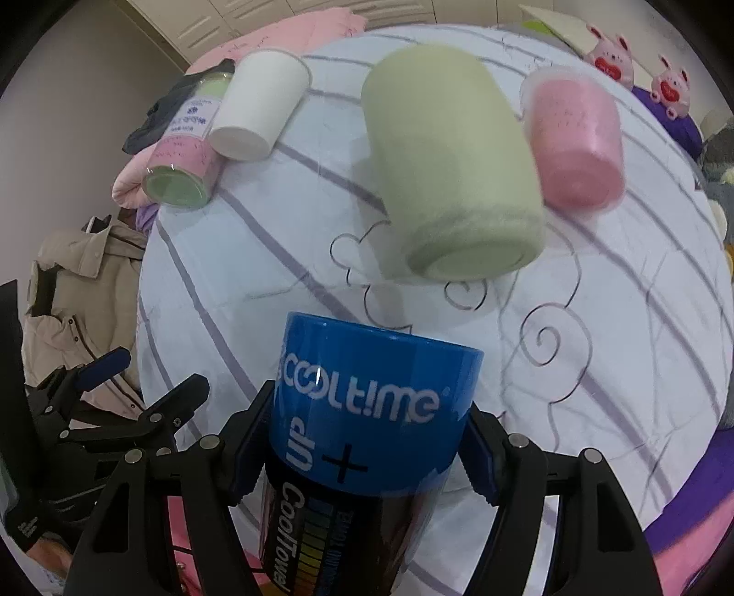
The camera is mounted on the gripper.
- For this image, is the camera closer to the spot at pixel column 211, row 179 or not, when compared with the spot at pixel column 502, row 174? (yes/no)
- No
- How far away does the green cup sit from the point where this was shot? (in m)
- Approximately 0.082m.
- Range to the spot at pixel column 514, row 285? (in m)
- Around 0.122m.
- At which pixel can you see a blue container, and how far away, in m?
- column 374, row 403, 0.066m
